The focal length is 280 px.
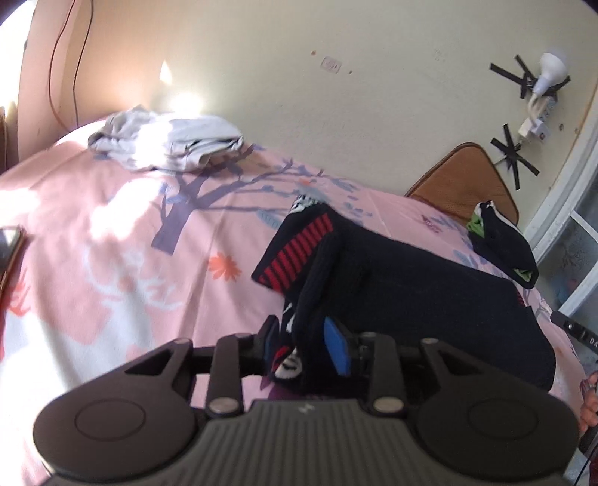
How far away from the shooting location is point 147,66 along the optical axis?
0.38 meters

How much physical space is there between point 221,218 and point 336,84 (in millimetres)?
358

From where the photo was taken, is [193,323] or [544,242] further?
[544,242]

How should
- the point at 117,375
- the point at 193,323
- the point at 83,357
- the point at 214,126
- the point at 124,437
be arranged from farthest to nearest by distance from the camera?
1. the point at 214,126
2. the point at 193,323
3. the point at 83,357
4. the point at 117,375
5. the point at 124,437

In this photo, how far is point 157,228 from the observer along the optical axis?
241mm

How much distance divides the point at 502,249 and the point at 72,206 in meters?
0.72

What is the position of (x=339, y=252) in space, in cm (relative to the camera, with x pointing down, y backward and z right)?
(-0.5, -24.9, 3.0)

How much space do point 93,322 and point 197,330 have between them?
0.08m

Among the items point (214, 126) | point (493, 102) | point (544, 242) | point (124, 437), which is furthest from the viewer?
point (544, 242)

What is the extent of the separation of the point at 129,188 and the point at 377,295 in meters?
0.29

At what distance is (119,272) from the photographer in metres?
0.18

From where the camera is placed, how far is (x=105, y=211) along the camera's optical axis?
0.23 m

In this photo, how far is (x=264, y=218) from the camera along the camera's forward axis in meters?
0.32

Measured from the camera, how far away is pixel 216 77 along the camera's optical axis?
0.42 metres

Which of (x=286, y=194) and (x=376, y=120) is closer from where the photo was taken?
(x=286, y=194)

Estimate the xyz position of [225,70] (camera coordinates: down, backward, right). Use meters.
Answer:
(-0.345, -0.415, -0.148)

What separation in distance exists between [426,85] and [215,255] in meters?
0.52

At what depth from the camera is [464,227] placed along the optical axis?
642mm

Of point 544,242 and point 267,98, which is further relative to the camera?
point 544,242

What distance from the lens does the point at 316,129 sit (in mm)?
509

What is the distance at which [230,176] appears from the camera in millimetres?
383

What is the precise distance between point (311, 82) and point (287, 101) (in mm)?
59

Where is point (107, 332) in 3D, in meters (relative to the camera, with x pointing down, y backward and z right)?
(0.050, -0.147, -0.132)
